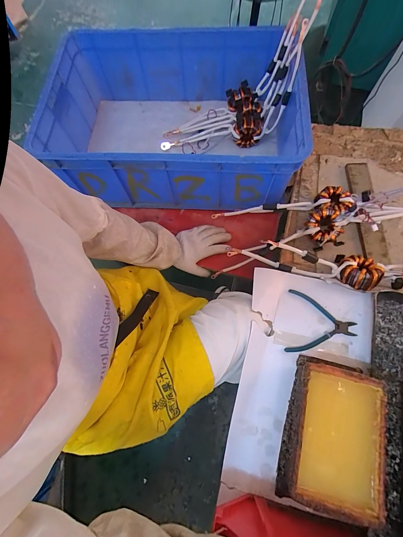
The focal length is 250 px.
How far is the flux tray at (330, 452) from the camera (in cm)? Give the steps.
Edges: (330, 363), (330, 518)
Physical span ≈ 26.0 cm
Apparent span = 518 - 363 = 155 px
Depth = focal length * physical span / apparent span = 250 * 26.0 / 155 = 41.9 cm
